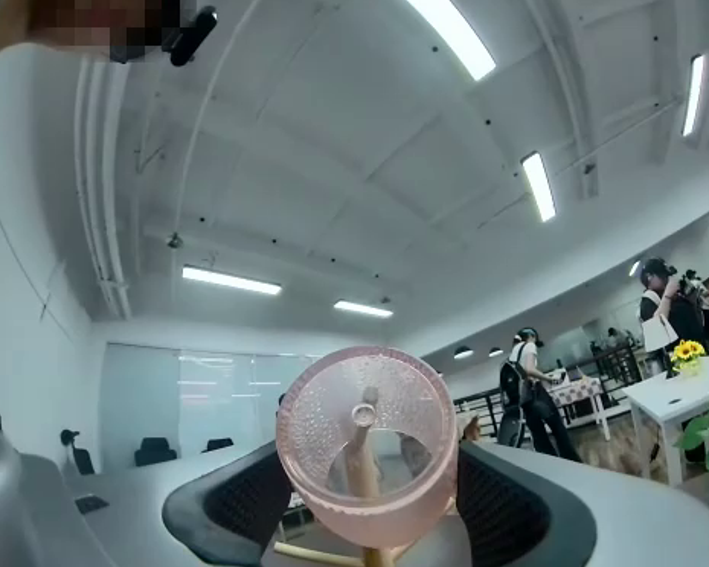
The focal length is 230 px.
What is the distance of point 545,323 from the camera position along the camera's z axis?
164.45 inches

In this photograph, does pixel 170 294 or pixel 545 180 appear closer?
pixel 545 180

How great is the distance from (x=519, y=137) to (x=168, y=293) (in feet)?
17.27

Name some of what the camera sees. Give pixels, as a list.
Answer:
- cup (368, 447)

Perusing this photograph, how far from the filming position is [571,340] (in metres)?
3.66

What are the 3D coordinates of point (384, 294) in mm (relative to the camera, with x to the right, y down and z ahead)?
(650, 237, 4919)

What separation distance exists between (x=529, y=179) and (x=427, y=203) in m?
1.49

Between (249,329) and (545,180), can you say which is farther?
(249,329)

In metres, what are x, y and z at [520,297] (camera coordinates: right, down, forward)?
(2.883, 0.155, 3.452)

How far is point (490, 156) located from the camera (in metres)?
2.59

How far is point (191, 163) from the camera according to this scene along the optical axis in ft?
7.34

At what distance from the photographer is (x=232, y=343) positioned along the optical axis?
3363mm

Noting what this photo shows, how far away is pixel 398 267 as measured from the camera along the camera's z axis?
4428 millimetres

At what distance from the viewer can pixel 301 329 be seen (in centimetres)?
427.7

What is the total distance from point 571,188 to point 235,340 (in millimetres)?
5899

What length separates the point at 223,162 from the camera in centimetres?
233.7

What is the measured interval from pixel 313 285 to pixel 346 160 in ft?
7.66
